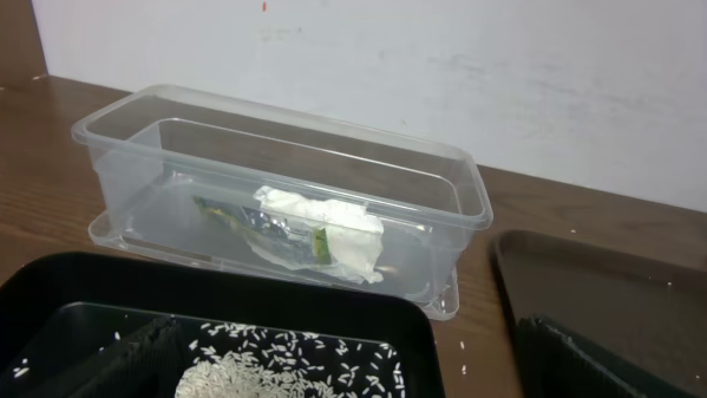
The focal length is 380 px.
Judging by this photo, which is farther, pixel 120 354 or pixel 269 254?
pixel 269 254

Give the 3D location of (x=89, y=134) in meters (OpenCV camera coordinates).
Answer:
(-0.189, -0.046, 0.270)

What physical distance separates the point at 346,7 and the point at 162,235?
1.259ft

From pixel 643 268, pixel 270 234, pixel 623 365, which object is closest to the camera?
pixel 623 365

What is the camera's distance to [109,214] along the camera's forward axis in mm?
317

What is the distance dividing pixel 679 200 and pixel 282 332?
676 mm

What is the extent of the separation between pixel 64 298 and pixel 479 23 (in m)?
0.54

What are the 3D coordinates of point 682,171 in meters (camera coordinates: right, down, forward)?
(0.510, -0.042, 0.594)

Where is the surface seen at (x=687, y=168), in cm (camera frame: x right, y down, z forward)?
(51.4, -4.7, 59.0)

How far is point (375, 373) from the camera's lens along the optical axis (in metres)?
0.27

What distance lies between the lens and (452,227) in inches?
10.97

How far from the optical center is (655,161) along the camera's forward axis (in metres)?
0.59

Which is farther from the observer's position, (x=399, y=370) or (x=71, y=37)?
(x=71, y=37)

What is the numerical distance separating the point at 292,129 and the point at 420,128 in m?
0.27

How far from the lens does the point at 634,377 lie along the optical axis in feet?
0.20

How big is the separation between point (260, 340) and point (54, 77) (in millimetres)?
625

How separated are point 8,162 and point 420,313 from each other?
0.45 m

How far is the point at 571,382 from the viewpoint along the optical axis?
0.246 ft

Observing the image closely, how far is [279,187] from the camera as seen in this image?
0.27 meters

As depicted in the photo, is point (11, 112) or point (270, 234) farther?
point (11, 112)

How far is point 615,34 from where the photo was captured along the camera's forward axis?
0.51m

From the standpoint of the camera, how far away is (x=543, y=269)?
40.8 centimetres

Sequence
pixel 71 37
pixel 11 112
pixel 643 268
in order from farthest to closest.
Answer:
1. pixel 71 37
2. pixel 11 112
3. pixel 643 268
